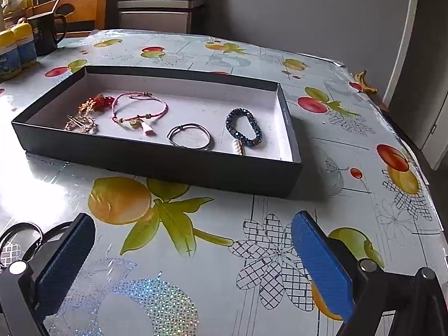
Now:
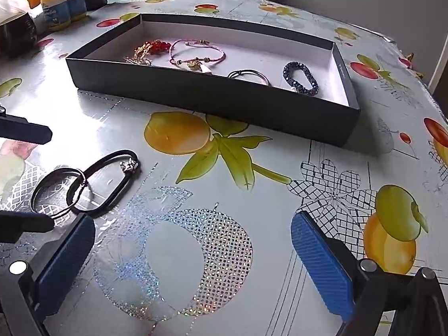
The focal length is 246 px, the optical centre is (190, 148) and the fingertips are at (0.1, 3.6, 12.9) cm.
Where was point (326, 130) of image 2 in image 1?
[269, 185]
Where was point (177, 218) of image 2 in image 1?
[124, 289]
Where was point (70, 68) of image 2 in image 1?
[16, 131]
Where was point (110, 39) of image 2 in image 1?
[55, 95]
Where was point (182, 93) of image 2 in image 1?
[123, 159]
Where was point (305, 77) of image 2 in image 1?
[248, 124]
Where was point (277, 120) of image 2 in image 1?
[218, 180]
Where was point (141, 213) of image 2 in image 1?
[90, 286]
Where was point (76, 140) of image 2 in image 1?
[25, 209]
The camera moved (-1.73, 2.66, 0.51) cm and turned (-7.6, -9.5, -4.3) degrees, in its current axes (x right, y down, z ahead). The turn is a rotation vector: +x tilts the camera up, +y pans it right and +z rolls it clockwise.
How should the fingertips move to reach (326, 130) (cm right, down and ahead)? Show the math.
Same point in image 1: (269, 185)
Lens distortion: too large to triangulate
Depth by eye ≈ 18.3 cm
Right of the camera ≈ 11.4 cm
Down from the camera ≈ -1.5 cm
From the fingertips = (right, down, depth) - fingertips = (11.4, -1.5, 18.3) - (0.1, 3.6, 12.9) = (11.3, -5.1, 5.4) cm
Between the fingers? no
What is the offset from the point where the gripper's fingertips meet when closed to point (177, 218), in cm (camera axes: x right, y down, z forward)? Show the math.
Same point in image 1: (124, 289)
Lens distortion: too large to triangulate
Depth by eye ≈ 15.0 cm
Right of the camera = (x - centre x) × depth / focal length = (177 - 190) × 15.0 / 246 = -0.8 cm
Down from the camera = (y - centre y) × depth / focal length = (218 - 148) × 15.0 / 246 = 4.3 cm
From the fingertips = (right, down, depth) - fingertips = (-0.8, 4.3, 15.0) - (0.1, 3.6, 12.9) = (-0.9, 0.7, 2.1) cm
Between the fingers? no
